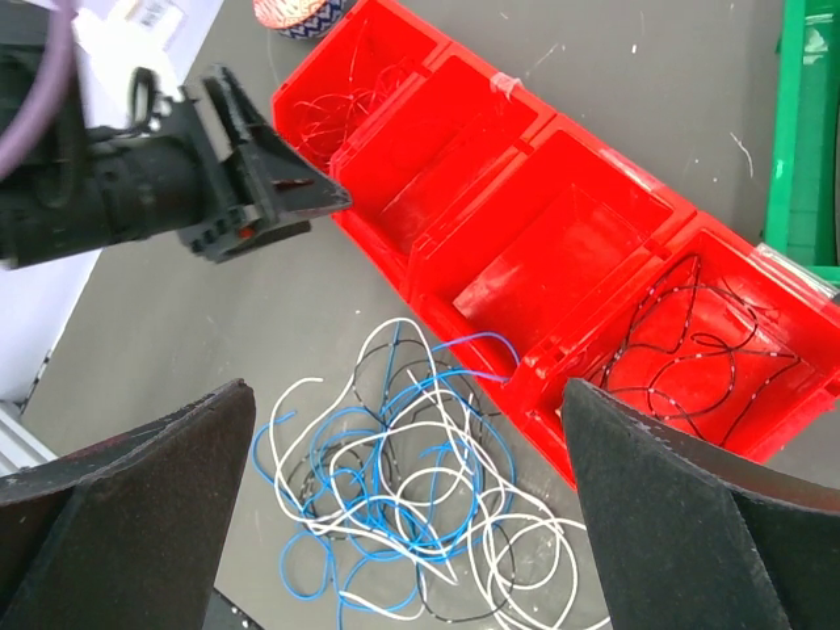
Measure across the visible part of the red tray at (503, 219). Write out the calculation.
Physical size ≈ 17.5 cm
Edge pixels: (474, 369), (618, 154)
Size in pixels = √((618 − 474)² + (369 − 154)²) = 259 px
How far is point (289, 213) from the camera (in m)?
0.322
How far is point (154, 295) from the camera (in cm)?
60.1
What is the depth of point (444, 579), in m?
0.390
